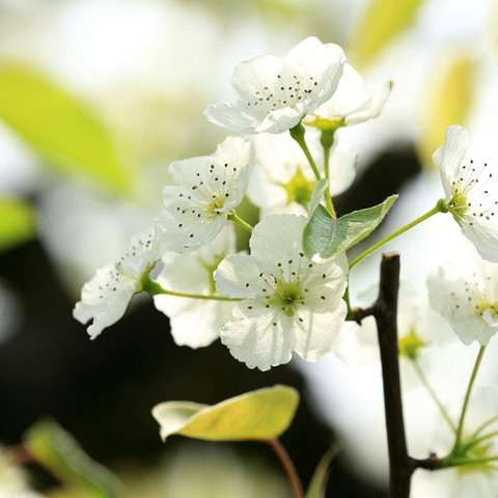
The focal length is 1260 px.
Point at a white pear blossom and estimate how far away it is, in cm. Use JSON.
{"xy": [281, 296], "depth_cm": 26.1}
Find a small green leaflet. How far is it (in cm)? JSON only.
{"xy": [340, 229], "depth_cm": 23.2}
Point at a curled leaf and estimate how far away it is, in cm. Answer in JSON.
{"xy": [231, 416], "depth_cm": 27.9}
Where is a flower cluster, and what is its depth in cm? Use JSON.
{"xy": [214, 193], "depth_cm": 27.1}
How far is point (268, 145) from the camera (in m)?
0.296
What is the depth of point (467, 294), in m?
0.275
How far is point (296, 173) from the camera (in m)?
0.297
